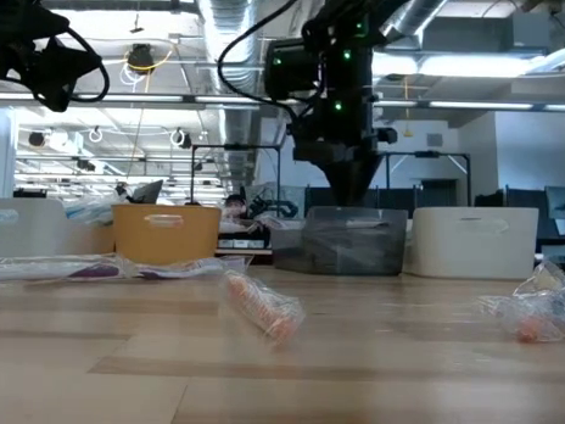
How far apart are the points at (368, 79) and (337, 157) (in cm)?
11.5
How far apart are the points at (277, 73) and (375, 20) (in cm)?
13.8
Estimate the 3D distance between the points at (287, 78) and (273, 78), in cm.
1.9
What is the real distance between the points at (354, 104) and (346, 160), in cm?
7.3
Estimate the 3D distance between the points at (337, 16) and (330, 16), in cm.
0.9
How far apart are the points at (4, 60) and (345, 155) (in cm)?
35.6
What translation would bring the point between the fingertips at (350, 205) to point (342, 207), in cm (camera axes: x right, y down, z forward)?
-1.5, 0.3, -1.7
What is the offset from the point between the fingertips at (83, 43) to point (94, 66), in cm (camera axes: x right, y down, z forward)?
0.1, 1.2, 2.2
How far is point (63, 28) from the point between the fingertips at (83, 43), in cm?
2.5
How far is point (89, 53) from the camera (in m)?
0.357
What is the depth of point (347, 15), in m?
0.477
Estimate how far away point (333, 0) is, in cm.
46.6
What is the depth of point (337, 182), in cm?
51.3
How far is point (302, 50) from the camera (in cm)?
48.9
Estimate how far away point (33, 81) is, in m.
0.373
